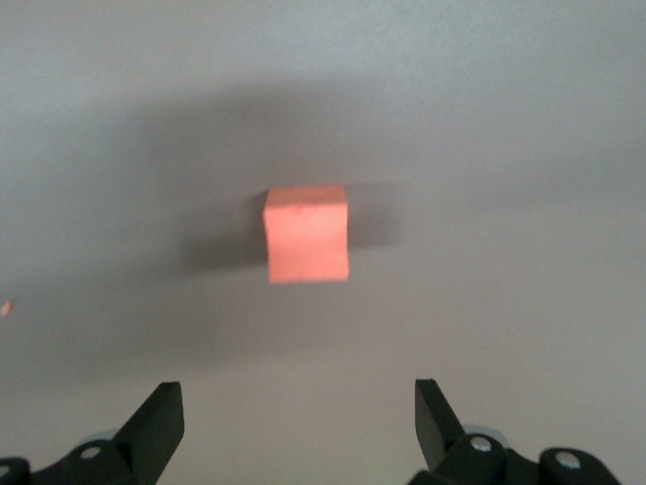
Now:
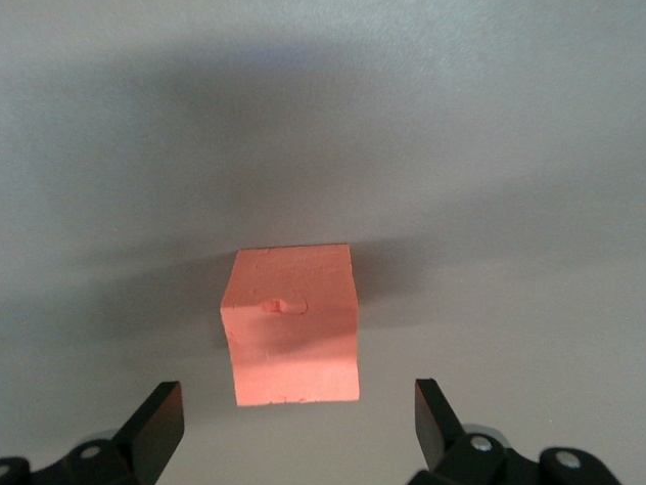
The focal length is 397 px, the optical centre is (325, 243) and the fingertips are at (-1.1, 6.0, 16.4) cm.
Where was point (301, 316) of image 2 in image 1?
[313, 216]
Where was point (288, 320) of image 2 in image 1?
[305, 219]
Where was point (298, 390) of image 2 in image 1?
[310, 269]
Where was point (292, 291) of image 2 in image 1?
[308, 202]
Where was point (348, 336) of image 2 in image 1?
[341, 230]
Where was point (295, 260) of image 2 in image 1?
[309, 191]
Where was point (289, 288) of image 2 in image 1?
[306, 200]
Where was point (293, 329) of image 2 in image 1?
[308, 225]
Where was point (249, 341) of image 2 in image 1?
[281, 232]
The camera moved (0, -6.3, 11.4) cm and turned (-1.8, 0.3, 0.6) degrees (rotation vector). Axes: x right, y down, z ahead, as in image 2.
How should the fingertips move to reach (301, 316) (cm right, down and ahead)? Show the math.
Same point in image 1: (313, 216)
Lens distortion: small
Without the rotation = (313, 216) rotated by (1.8, -0.3, -0.6) degrees = (311, 204)
Disparity in y = 204 - 316 = -112 px
Pixels from centre = 204 - 243 = -39 px
Depth = (focal length · move down - pixels from centre · move ahead) / disparity = (397 · (-6.3) - (-39) · 11.4) / (-112) = (-2501.1 - (-444.6)) / (-112) = -2056.5 / (-112) = 18.4 cm
Right of the camera = (x - centre x) · depth / focal length = (301 - 325) · 18.4 / 397 = -1.1 cm
Down from the camera = (y - centre y) · depth / focal length = (316 - 243) · 18.4 / 397 = 3.4 cm
Offset = (right, down, depth) - fingertips = (-1.1, 3.4, 18.4) - (-1.1, 6.0, 16.4) = (0.0, -2.6, 2.0) cm
Between the fingers? no
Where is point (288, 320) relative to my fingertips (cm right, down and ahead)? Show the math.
Same point in image 1: (305, 219)
Lens distortion: small
Without the rotation = (305, 219) rotated by (1.8, -0.3, -0.6) degrees = (303, 207)
Disparity in y = 207 - 320 = -113 px
Pixels from centre = 207 - 243 = -36 px
Depth = (focal length · move down - pixels from centre · move ahead) / disparity = (397 · (-6.3) - (-36) · 11.4) / (-113) = (-2501.1 - (-410.4)) / (-113) = -2090.7 / (-113) = 18.5 cm
Right of the camera = (x - centre x) · depth / focal length = (288 - 325) · 18.5 / 397 = -1.7 cm
Down from the camera = (y - centre y) · depth / focal length = (320 - 243) · 18.5 / 397 = 3.6 cm
Offset = (right, down, depth) - fingertips = (-1.7, 3.6, 18.5) - (-1.1, 6.0, 16.4) = (-0.6, -2.4, 2.1) cm
Between the fingers? no
